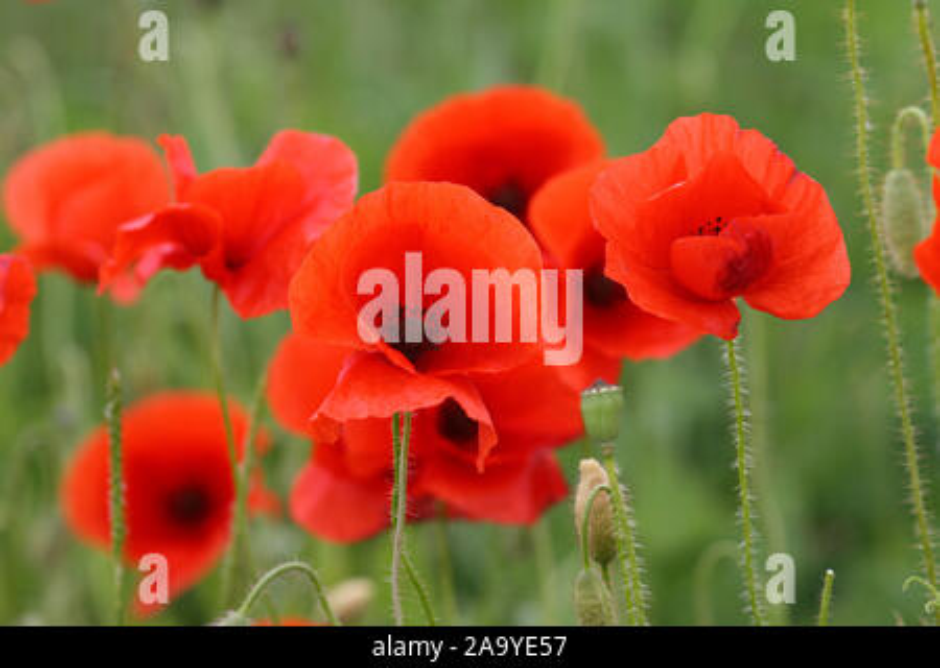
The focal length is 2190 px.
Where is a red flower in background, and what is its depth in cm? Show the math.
Position in the image: (435, 447)
Edges: (272, 410), (577, 435)
Size in the image = √((577 - 272)² + (435 - 410)²) = 306 px
True size ≈ 7.4 cm
Depth = focal length · true size / size in the image = 2190 · 7.4 / 306 = 53.0 cm
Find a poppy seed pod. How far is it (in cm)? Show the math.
Position in the image: (903, 218)
Edges: (901, 168), (905, 276)
Size in the image = √((905 - 901)² + (276 - 168)²) = 108 px
True size ≈ 2.5 cm
Depth = focal length · true size / size in the image = 2190 · 2.5 / 108 = 50.7 cm
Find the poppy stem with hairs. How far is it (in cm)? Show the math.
Position in the image: (230, 441)
Edges: (214, 291), (230, 595)
Size in the image = √((230 - 214)² + (595 - 291)²) = 304 px
True size ≈ 7.5 cm
Depth = focal length · true size / size in the image = 2190 · 7.5 / 304 = 54.0 cm
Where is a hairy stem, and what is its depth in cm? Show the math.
Position in the image: (744, 485)
Edges: (732, 341), (757, 625)
Size in the image = √((757 - 732)² + (625 - 341)²) = 285 px
True size ≈ 6.0 cm
Depth = focal length · true size / size in the image = 2190 · 6.0 / 285 = 46.1 cm
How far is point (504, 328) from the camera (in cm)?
46.6
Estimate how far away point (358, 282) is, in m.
0.470
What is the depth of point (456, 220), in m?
0.464
